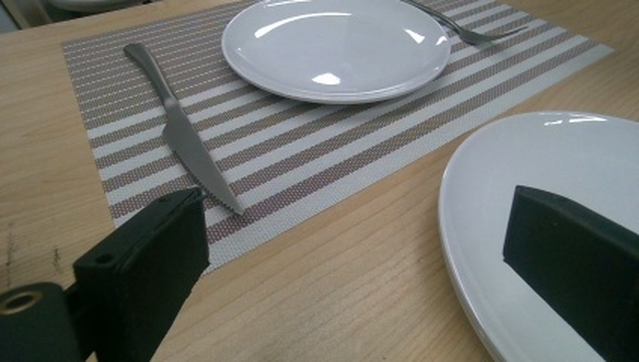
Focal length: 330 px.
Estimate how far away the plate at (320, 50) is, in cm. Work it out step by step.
Actual size ~ 19.0 cm
Opposite edges: (223, 52), (449, 52)
Size in pixels = 449 - 223 = 226 px
Distance from the camera = focal length * actual size / size in pixels = 330 * 19.0 / 226 = 27.7 cm
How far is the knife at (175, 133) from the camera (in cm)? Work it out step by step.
Actual size ~ 1.8 cm
Opposite edges: (166, 139), (190, 125)
Size in pixels = sqrt((190 - 166)**2 + (139 - 125)**2) = 28 px
Distance from the camera = focal length * actual size / size in pixels = 330 * 1.8 / 28 = 21.2 cm
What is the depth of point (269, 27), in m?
0.317
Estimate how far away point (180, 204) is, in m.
0.079
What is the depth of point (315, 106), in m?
0.253
